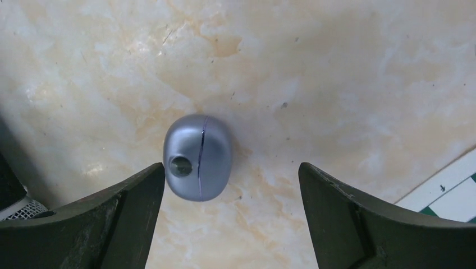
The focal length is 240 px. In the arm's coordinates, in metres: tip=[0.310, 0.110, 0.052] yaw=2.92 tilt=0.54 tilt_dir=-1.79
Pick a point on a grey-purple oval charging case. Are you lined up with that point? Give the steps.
Grey-purple oval charging case: pixel (197, 142)
Spot straight below the gripper: (232, 155)
Offset right in the picture ≈ -0.022 m
Offset up in the picture ≈ 0.012 m
Picture right, in the arm's axes = (cos(yaw), sin(yaw)) = (cos(2.92), sin(2.92)) = (-0.976, 0.220)
Picture up, in the arm's axes = (-sin(yaw), cos(yaw)) = (-0.220, -0.976)
Move = offset right · picture right + offset up · picture up = -0.022 · (-0.976, 0.220) + 0.012 · (-0.220, -0.976) = (0.019, -0.017) m
Goal = tip + move = (0.310, 0.110) + (0.019, -0.017) = (0.329, 0.093) m
Distance to move = √(0.019² + (-0.017)²) = 0.025 m
Lined up (within 0.02 m)? 0.025 ≥ 0.02, so no
